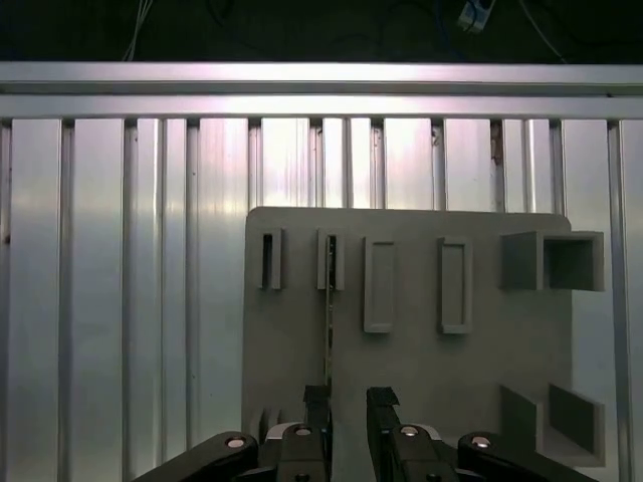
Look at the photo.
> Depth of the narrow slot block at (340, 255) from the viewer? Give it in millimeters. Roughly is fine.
226 mm
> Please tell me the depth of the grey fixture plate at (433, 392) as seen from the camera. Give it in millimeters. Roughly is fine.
246 mm
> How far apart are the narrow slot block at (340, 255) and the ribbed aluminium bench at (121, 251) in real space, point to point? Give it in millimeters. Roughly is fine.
139 mm
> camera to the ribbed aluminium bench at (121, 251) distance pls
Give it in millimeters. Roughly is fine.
251 mm
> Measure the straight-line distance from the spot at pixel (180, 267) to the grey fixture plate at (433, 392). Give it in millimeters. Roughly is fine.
177 mm
